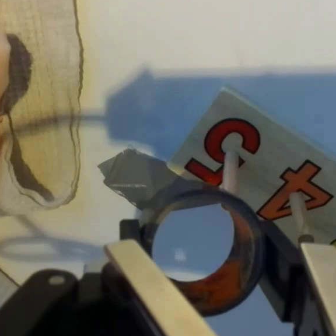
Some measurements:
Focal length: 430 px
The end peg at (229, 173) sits 22.2 centimetres from the camera.
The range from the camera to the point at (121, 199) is 26.5 centimetres.
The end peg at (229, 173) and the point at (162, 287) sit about 12.4 centimetres from each other.
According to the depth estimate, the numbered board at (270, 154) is 23.0 centimetres from the camera.
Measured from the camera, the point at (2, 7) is 22.1 centimetres away.
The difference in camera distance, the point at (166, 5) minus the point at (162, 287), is 10.9 centimetres.
